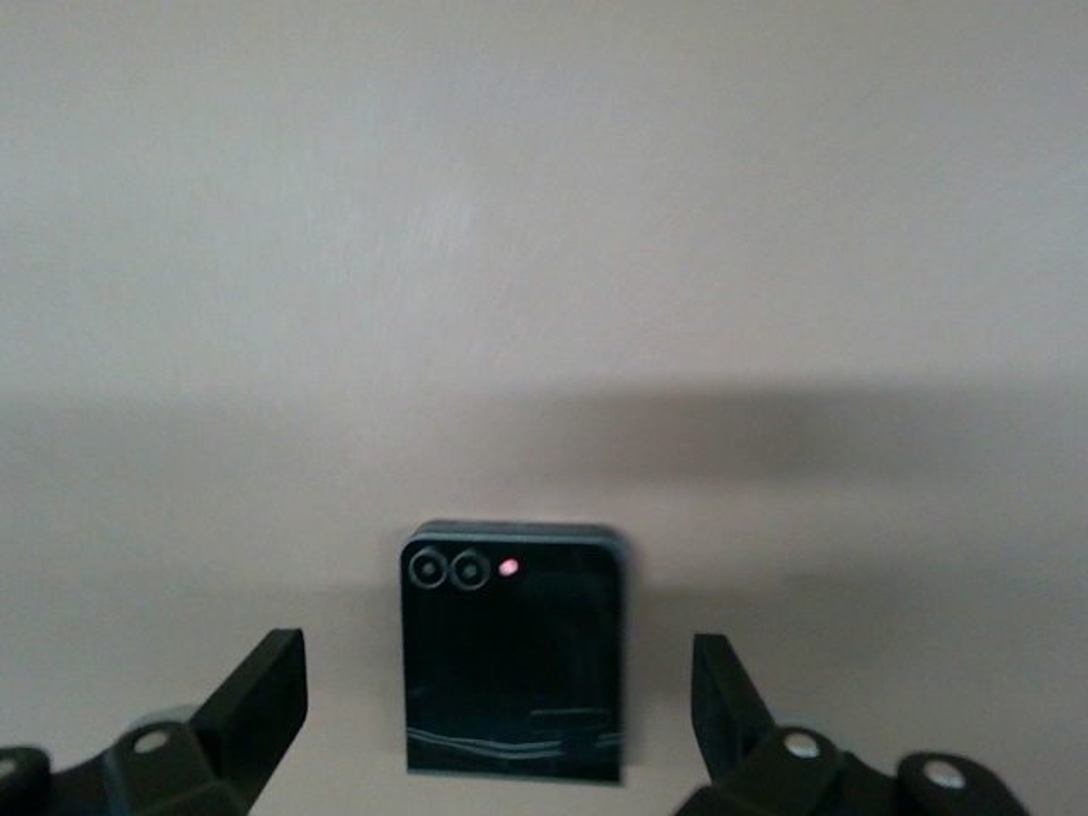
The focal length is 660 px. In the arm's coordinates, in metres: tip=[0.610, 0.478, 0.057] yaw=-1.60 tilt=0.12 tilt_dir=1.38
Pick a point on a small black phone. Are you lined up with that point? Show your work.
Small black phone: at (512, 607)
Going straight down, the gripper lands at: (529, 586)
Gap right in the picture: about -0.006 m
Gap up in the picture: about -0.007 m
Picture right, in the arm's axes = (cos(yaw), sin(yaw)) = (cos(-1.60), sin(-1.60)) = (-0.029, -1.000)
Picture up, in the arm's axes = (-sin(yaw), cos(yaw)) = (1.000, -0.029)
Move = gap right * picture right + gap up * picture up = -0.006 * (-0.029, -1.000) + (-0.007) * (1.000, -0.029) = (-0.007, 0.006) m
Target = tip + move = (0.610, 0.478) + (-0.007, 0.006) = (0.603, 0.484) m
Distance to move = sqrt((-0.007)^2 + 0.006^2) = 0.009 m
Lined up (within 0.02 m)? 0.009 < 0.02, so yes
